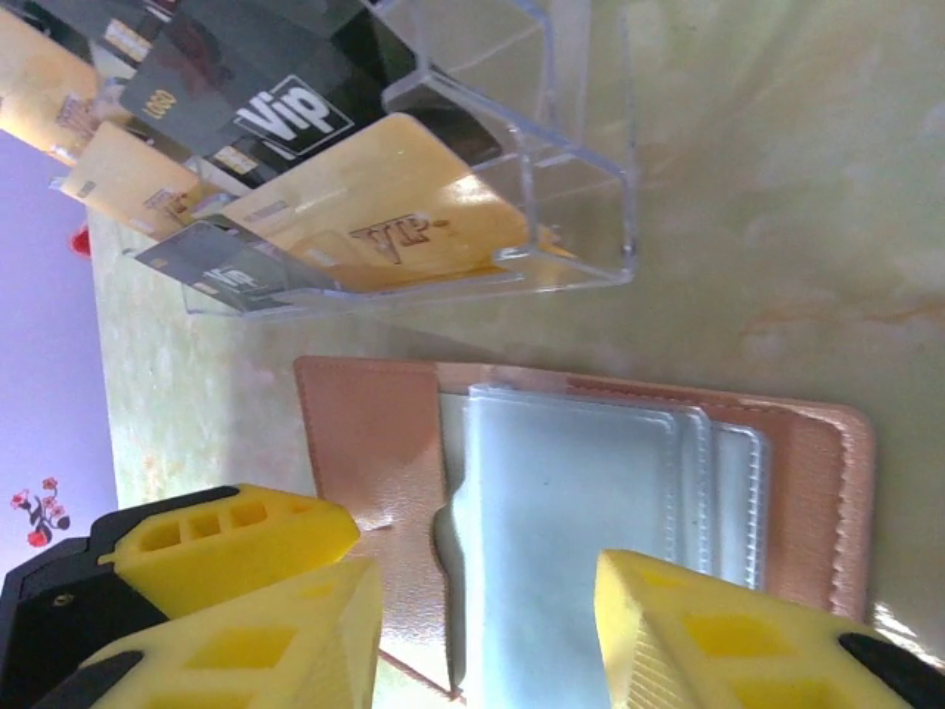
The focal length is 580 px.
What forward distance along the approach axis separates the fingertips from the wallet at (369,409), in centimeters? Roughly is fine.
Roughly 9 cm
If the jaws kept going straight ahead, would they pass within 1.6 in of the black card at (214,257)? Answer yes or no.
No
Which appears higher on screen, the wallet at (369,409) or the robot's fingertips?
The wallet at (369,409)
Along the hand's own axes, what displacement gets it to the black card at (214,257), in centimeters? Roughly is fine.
Left 9 cm, up 2 cm, forward 12 cm
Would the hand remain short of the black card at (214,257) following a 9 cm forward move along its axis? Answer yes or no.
Yes
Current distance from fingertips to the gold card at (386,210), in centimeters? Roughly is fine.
Roughly 8 cm
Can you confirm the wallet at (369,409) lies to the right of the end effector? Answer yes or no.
No
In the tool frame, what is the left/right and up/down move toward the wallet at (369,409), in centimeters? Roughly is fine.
Left 4 cm, down 2 cm
